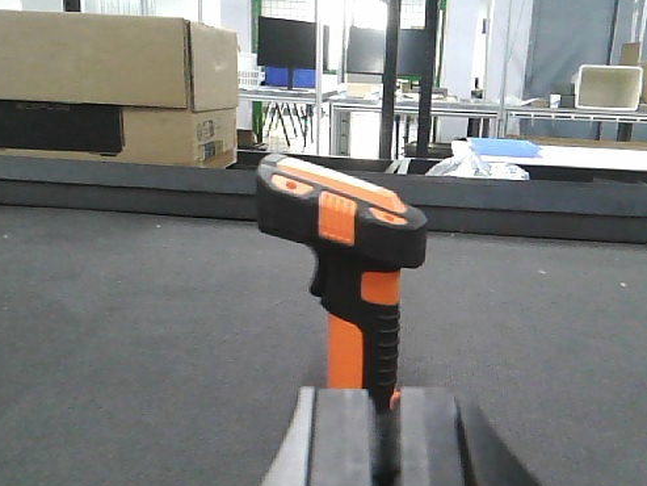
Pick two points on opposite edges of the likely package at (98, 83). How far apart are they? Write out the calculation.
Real span ≈ 21.9 cm
Edge pixels: (95, 159), (102, 15)
Span in pixels = √((102 − 95)² + (159 − 15)²) = 144 px
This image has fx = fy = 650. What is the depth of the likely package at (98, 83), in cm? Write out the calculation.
Distance from the camera = focal length × real span ÷ span in pixels = 650 × 21.9 ÷ 144 = 98.9 cm
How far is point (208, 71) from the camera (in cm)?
106.5
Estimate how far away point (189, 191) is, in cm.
101.7
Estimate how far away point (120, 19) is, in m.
0.98
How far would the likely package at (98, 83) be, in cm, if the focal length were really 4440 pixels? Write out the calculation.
Distance from the camera = focal length × real span ÷ span in pixels = 4440 × 21.9 ÷ 144 = 675.2 cm
